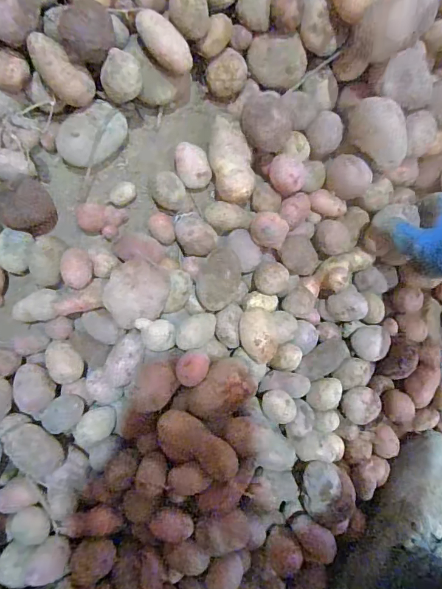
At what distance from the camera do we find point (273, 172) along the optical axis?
1.479 ft

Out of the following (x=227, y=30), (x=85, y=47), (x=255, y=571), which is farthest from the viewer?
(x=255, y=571)

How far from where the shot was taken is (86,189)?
18.04 inches

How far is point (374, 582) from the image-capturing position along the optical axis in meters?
0.45

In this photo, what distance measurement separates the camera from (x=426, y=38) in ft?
1.50

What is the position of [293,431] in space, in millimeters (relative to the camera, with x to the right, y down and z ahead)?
(81, 151, 449)

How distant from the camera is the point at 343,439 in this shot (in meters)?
0.49

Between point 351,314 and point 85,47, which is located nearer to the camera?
point 85,47

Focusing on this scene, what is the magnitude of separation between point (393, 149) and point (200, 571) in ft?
1.63

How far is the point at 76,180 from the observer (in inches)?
18.11

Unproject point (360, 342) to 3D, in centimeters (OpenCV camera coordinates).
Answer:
(16.8, 5.7, 48.7)

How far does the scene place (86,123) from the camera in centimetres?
42.1

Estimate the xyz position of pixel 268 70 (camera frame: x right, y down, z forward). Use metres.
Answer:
(0.051, -0.238, 0.441)

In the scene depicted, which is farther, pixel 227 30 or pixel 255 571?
pixel 255 571

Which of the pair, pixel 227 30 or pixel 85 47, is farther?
pixel 227 30

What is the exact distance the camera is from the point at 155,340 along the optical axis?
1.407ft

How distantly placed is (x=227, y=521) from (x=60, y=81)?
462 millimetres

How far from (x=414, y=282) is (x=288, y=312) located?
6.71 inches

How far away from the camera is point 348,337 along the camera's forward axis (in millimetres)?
510

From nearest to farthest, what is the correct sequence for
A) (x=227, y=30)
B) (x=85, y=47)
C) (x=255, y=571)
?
(x=85, y=47)
(x=227, y=30)
(x=255, y=571)

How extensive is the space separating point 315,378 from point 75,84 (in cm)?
39.0

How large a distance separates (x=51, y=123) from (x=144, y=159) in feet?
0.32

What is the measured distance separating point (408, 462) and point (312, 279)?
0.851 feet
